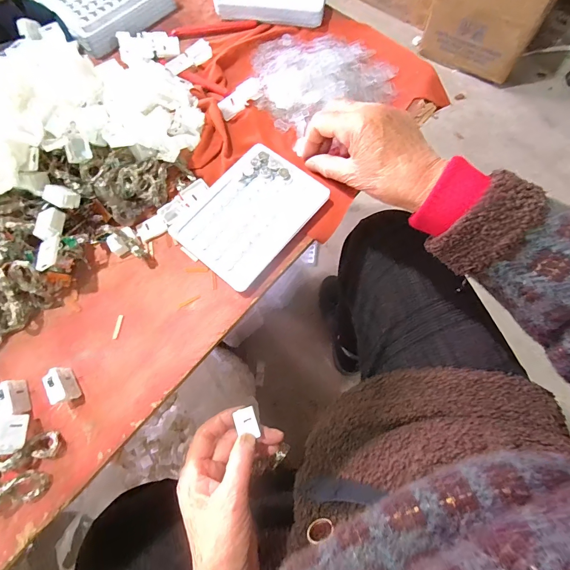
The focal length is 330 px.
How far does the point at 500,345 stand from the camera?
1.210 ft

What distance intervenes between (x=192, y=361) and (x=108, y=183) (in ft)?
0.583

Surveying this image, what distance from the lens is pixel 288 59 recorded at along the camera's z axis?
1.241 ft

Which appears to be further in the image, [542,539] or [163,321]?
[163,321]

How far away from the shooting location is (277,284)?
0.773m

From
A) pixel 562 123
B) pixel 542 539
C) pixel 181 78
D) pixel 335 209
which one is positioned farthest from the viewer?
pixel 562 123

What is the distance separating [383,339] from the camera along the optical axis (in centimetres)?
40.4

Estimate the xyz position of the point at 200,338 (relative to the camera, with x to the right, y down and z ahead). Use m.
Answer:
(-0.075, 0.047, 0.296)

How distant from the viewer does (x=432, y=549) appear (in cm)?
18.3

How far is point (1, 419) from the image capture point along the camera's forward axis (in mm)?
262

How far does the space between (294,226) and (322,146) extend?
90mm

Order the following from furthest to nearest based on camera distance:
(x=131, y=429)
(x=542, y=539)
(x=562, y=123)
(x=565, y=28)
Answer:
(x=565, y=28), (x=562, y=123), (x=131, y=429), (x=542, y=539)

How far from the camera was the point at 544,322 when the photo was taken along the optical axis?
0.276 metres

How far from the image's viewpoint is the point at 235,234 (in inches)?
12.35

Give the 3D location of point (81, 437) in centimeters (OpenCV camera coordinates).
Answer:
(-16.7, 12.4, 27.6)

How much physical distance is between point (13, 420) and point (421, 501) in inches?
11.82

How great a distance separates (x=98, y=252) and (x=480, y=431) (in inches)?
15.63

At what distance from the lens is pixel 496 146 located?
98.1cm

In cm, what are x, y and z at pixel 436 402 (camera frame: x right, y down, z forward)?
(15.6, 12.1, 35.1)

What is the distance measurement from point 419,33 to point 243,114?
1.084 m

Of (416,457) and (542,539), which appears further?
(416,457)

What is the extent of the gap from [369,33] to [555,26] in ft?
3.914

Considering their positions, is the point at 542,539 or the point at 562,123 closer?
the point at 542,539
